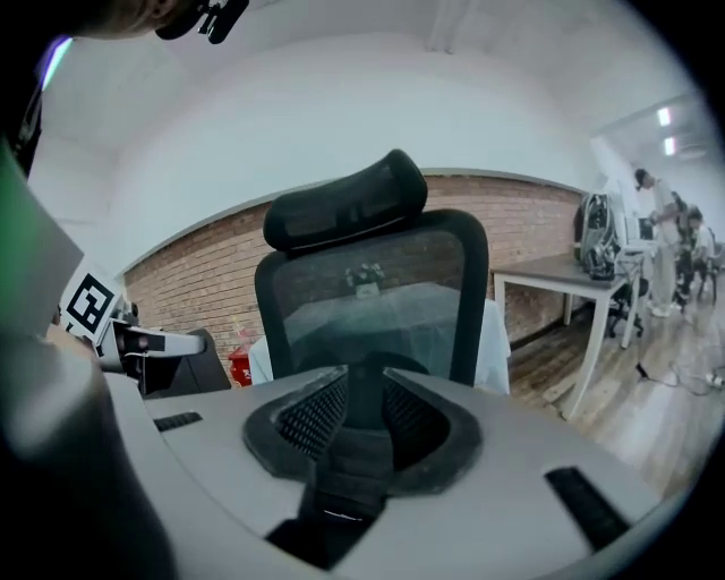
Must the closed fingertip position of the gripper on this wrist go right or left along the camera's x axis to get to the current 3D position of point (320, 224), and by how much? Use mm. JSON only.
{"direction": "left", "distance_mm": 86}

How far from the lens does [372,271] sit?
12.59 inches

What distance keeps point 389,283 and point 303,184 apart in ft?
2.730

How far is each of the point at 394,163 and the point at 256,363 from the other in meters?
0.623

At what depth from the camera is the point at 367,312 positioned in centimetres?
32.3

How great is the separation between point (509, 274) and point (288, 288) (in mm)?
1182

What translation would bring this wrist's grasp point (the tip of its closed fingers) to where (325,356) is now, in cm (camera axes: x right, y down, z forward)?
(-7.4, 9.2, 23.1)

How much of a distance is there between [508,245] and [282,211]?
144.0cm

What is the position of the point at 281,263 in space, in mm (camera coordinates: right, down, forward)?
(-198, -56, 382)

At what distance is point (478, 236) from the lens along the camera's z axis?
9.55 inches

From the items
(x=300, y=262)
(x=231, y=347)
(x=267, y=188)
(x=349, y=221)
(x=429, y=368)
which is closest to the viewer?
(x=429, y=368)

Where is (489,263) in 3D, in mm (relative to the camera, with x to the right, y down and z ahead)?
(886, -166, 1048)

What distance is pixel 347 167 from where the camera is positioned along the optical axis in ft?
2.647

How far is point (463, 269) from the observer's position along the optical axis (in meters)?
0.256

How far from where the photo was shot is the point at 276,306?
0.374 m

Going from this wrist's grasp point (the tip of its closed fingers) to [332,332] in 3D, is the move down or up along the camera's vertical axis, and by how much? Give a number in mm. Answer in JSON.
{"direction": "down", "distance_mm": 40}

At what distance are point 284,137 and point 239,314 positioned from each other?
1.167m

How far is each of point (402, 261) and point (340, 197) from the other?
0.592 feet

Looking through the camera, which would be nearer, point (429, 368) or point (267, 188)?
point (429, 368)

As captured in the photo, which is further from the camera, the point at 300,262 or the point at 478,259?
the point at 300,262

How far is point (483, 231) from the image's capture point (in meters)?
0.243

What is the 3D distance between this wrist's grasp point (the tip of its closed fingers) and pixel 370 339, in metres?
0.215

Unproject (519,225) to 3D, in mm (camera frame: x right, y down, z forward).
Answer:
(1209, -476, 1023)

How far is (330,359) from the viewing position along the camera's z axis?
0.334m

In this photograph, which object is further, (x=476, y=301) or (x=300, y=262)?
(x=300, y=262)

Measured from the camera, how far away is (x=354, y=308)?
13.06 inches

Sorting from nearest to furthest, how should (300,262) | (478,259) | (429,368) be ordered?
(478,259)
(429,368)
(300,262)
